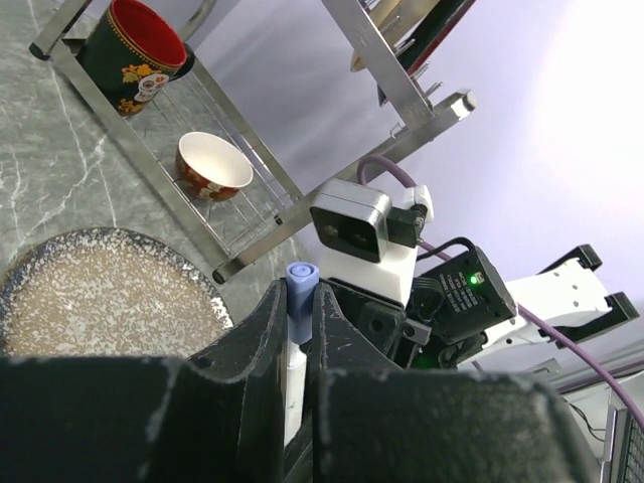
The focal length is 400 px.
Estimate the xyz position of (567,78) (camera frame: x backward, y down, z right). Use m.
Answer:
(-0.680, -0.288, 0.430)

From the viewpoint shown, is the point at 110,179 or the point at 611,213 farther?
the point at 611,213

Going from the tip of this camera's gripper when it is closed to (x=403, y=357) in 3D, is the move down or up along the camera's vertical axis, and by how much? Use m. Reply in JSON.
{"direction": "down", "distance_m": 0.047}

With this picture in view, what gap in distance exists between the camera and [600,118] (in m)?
0.68

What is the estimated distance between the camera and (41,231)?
401 mm

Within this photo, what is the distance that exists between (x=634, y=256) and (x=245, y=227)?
708mm

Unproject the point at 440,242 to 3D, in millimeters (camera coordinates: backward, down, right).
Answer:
(-803, -4, 244)

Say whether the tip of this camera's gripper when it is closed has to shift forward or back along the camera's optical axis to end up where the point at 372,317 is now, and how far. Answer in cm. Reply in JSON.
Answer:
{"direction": "forward", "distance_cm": 5.6}

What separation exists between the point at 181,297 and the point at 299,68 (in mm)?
560

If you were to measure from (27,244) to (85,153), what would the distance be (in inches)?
6.43

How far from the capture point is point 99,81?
50.9cm

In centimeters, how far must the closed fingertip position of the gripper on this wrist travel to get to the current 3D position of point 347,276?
9.1

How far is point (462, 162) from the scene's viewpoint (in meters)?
0.76

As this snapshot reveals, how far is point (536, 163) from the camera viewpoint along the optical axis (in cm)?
72.2

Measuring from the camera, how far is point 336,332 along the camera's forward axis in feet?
0.31

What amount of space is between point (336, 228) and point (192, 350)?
321 millimetres

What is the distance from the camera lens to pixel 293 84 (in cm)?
83.2

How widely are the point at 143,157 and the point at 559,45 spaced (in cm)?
70.8

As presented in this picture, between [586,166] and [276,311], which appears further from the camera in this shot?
[586,166]

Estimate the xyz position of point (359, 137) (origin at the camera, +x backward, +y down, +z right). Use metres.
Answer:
(-0.811, -0.220, 0.080)

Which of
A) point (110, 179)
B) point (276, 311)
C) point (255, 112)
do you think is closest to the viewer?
point (276, 311)

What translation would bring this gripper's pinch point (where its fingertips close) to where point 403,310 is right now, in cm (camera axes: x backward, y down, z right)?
(-6.5, 1.8, 5.1)

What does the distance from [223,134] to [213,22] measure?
0.27 metres

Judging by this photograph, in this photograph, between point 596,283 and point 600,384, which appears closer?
point 596,283

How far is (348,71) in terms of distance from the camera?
0.79 meters

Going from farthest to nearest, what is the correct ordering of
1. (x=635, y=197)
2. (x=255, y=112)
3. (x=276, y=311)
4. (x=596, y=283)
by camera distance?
(x=255, y=112)
(x=635, y=197)
(x=596, y=283)
(x=276, y=311)

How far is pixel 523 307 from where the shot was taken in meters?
0.38
